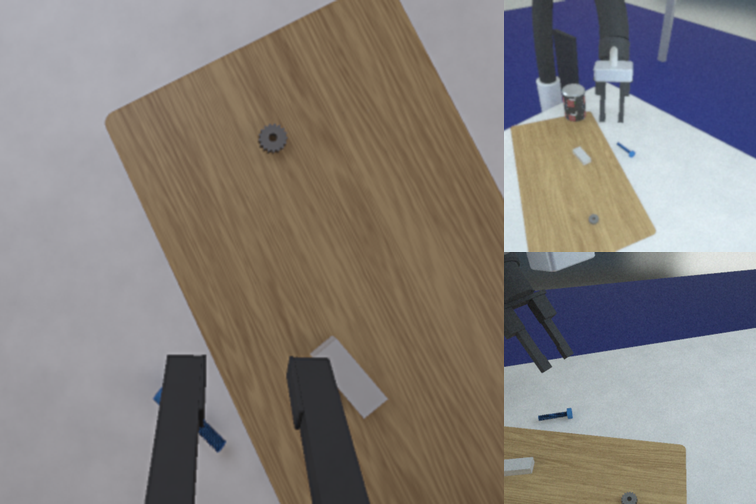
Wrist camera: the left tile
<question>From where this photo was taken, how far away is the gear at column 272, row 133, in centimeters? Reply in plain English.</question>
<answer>The z-distance from the camera to the gear at column 272, row 133 is 31.5 cm.</answer>
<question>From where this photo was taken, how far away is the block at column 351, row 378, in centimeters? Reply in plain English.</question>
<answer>The z-distance from the camera to the block at column 351, row 378 is 31.0 cm.</answer>
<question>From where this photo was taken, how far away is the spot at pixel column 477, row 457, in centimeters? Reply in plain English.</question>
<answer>The z-distance from the camera to the spot at pixel column 477, row 457 is 32.7 cm.</answer>
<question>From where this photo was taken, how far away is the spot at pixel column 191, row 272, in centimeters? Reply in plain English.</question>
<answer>The z-distance from the camera to the spot at pixel column 191, row 272 is 31.8 cm.</answer>
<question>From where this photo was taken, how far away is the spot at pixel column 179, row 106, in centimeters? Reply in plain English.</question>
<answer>The z-distance from the camera to the spot at pixel column 179, row 106 is 31.9 cm.</answer>
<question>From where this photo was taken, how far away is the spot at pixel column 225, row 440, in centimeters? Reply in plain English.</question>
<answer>The z-distance from the camera to the spot at pixel column 225, row 440 is 30.9 cm.</answer>
